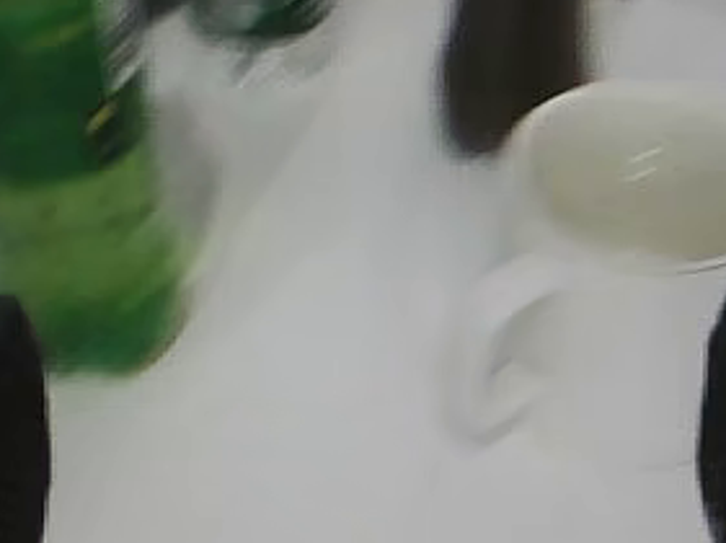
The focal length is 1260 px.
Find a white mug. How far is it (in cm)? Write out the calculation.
Location: (642, 195)
Opposite edges: (569, 451), (667, 87)
Size in pixels = √((667 − 569)² + (451 − 87)²) = 377 px
Real size ≈ 11.0 cm
Distance = focal length × real size / size in pixels = 1260 × 11.0 / 377 = 36.8 cm
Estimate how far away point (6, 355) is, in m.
0.108
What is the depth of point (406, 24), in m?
0.510
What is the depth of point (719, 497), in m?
0.114
